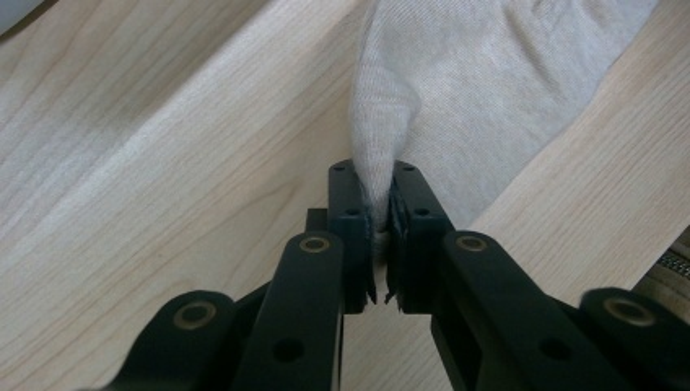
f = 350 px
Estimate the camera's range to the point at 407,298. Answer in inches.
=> Approx. 3.3 in
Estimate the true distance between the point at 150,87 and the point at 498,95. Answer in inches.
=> Approx. 4.6 in
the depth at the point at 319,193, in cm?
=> Approx. 12.6 cm
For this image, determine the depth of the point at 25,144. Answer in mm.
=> Approx. 112 mm
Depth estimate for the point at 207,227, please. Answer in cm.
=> Approx. 12.1 cm
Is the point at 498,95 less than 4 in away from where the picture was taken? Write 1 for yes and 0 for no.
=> 0
